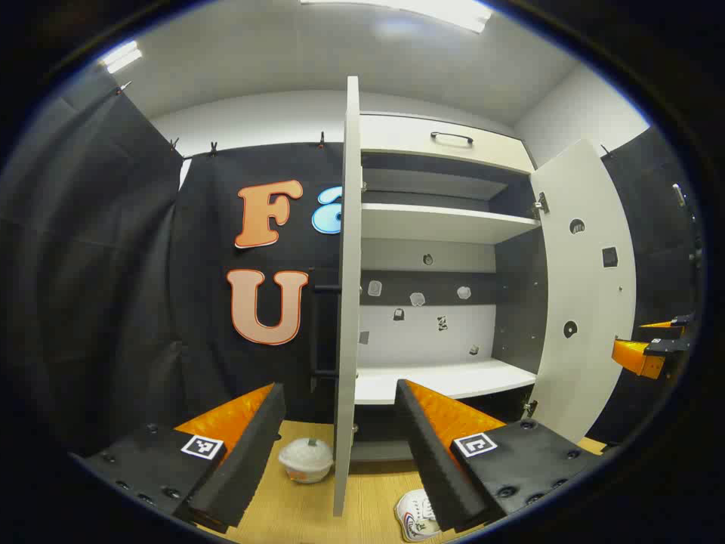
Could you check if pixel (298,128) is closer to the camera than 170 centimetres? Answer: Yes.
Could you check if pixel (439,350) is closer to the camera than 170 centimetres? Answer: Yes.
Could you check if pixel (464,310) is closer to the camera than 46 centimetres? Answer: No.
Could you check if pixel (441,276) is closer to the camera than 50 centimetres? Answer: No.
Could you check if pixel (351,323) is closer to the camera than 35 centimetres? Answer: Yes.
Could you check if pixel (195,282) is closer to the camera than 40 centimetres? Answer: No.
